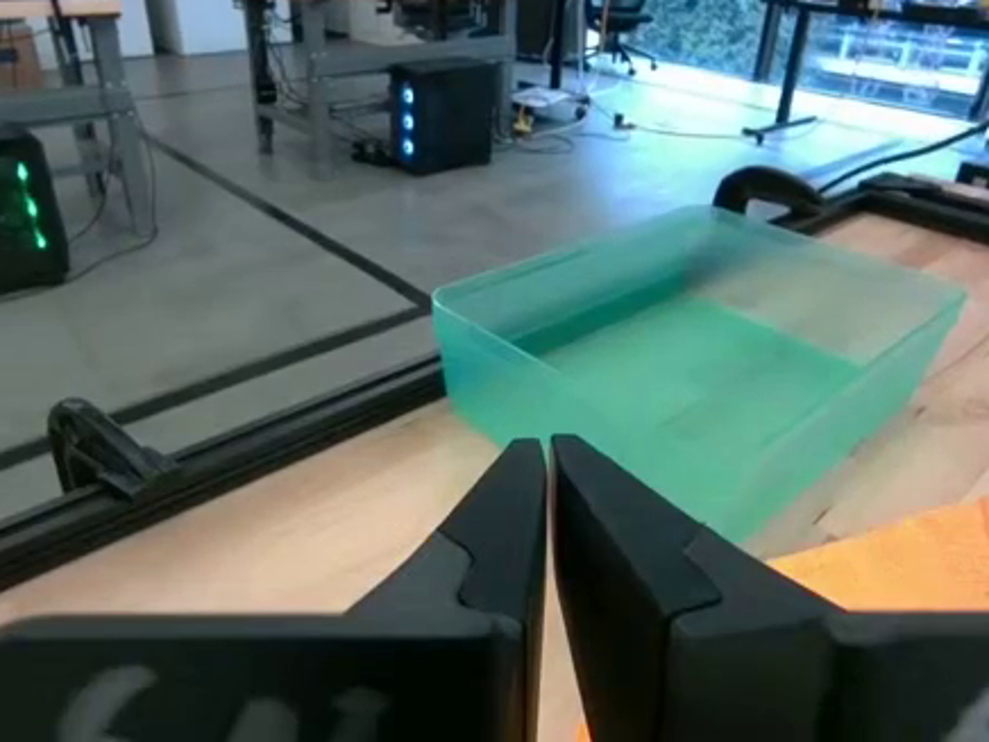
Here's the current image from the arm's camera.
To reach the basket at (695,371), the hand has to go right.
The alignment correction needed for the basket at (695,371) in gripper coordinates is 125 millimetres to the right and 116 millimetres down.
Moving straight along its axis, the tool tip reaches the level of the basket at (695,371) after 324 millimetres.
